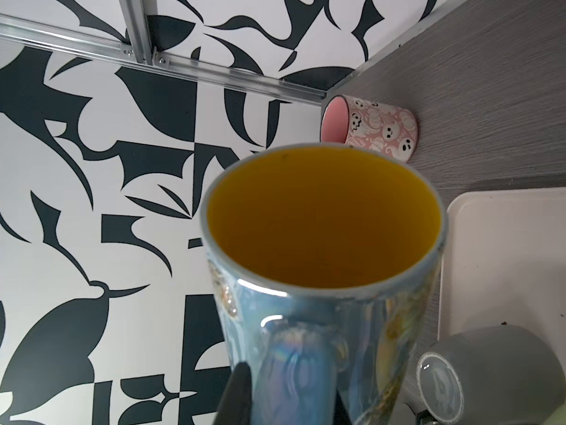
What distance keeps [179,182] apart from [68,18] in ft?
1.061

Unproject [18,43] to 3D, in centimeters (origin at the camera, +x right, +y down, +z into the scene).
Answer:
(-49.0, -29.4, 62.0)

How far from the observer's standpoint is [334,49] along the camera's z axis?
59.8 cm

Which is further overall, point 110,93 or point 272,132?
point 272,132

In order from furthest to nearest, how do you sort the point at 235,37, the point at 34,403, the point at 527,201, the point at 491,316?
the point at 34,403, the point at 235,37, the point at 491,316, the point at 527,201

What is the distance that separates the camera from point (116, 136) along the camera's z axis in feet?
2.218

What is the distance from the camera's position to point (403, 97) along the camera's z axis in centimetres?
47.9

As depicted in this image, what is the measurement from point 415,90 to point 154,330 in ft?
2.222

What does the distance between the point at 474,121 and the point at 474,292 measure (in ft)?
0.607

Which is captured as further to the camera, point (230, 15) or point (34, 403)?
point (34, 403)

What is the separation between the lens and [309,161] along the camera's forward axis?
112 mm

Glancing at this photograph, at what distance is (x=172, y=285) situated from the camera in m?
0.719

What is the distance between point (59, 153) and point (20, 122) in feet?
0.256

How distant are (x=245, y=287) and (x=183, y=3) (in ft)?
1.840

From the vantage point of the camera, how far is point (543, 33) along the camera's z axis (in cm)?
28.8

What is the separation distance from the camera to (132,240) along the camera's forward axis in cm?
69.0

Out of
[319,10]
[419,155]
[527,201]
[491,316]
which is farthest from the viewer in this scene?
[319,10]

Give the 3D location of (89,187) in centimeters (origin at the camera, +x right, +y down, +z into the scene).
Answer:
(-38.9, -4.7, 66.2)

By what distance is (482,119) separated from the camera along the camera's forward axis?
345mm

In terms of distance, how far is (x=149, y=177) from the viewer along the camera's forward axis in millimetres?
698

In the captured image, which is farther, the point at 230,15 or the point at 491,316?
the point at 230,15

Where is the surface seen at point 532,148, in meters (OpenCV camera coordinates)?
(0.244, -0.058, 0.292)

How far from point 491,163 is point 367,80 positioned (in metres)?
0.309
